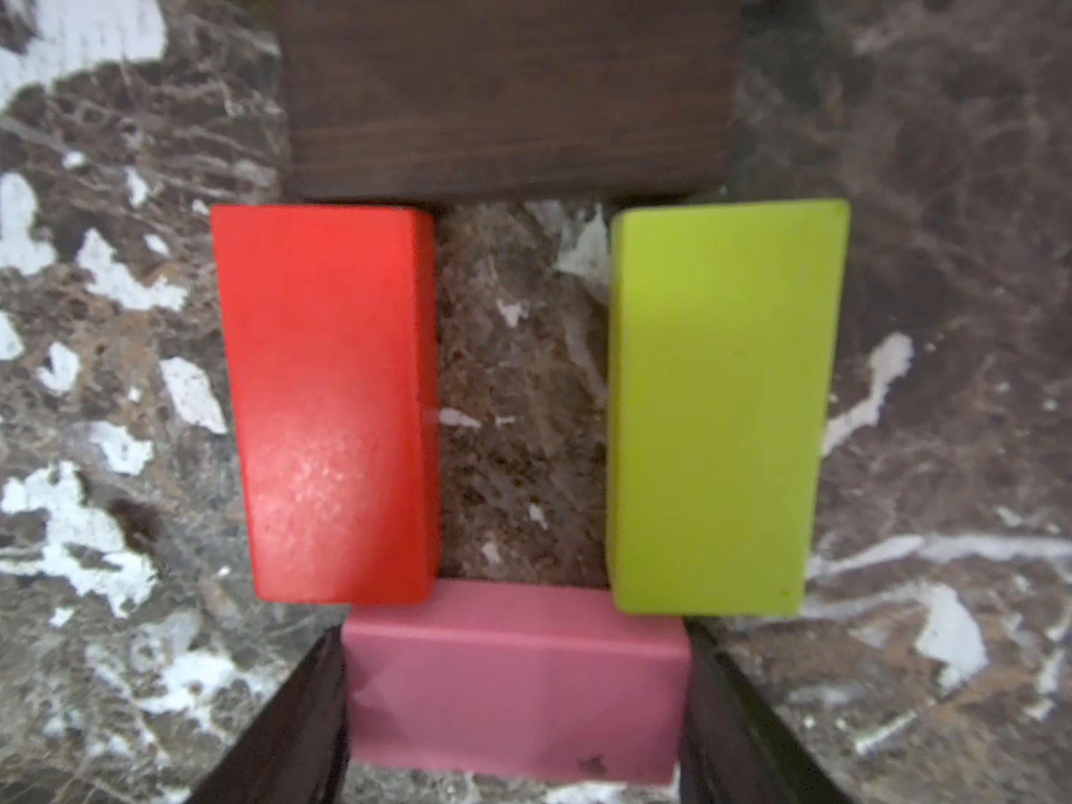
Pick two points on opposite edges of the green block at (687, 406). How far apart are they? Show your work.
Physical size ≈ 3.1 cm
Edge pixels: (608, 405), (827, 408)
Size in the image = √((827 - 608)² + (408 - 405)²) = 219 px
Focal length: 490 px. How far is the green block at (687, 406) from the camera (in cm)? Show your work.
Depth = focal length · physical size / size in the image = 490 · 3.1 / 219 = 6.9 cm
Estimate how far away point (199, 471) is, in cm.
9.7
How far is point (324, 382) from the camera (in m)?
0.074
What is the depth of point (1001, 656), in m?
0.096
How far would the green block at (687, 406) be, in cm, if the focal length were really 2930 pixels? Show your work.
Depth = focal length · physical size / size in the image = 2930 · 3.1 / 219 = 41.5 cm
